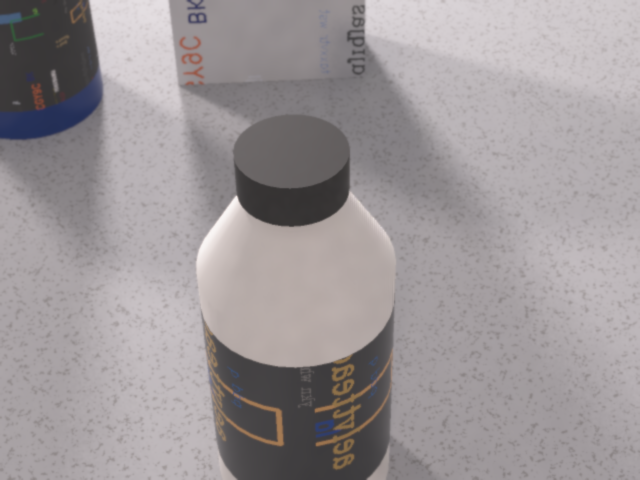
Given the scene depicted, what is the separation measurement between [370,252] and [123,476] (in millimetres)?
128

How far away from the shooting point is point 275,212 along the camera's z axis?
12.37 inches

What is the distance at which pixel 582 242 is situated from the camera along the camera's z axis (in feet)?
1.576

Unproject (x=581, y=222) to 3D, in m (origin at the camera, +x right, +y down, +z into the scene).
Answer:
(0.103, -0.007, 0.489)

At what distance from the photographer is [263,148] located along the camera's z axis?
12.57 inches

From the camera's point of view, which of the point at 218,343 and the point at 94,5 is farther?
the point at 94,5

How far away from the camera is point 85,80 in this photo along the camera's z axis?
1.748 ft

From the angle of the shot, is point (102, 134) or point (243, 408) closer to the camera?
point (243, 408)

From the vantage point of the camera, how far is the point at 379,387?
1.180 ft

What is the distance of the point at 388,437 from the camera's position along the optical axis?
38.9 centimetres

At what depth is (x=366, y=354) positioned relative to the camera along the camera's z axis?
1.124ft

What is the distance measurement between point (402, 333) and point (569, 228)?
0.087m

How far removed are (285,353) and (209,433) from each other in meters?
0.096

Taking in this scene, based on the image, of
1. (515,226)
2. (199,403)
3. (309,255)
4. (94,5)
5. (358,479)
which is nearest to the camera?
(309,255)

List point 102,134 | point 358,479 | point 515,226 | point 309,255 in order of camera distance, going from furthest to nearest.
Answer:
point 102,134
point 515,226
point 358,479
point 309,255

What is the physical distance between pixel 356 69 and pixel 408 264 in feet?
0.399

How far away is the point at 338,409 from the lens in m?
0.351

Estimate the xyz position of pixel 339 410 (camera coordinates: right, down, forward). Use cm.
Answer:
(0.6, 4.8, 35.1)

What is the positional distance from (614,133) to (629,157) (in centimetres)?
1.7

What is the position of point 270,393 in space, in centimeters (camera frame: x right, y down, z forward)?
(-1.4, 4.2, 34.4)

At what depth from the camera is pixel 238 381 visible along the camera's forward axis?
0.347 m

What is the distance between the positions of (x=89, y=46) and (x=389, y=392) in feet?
0.770
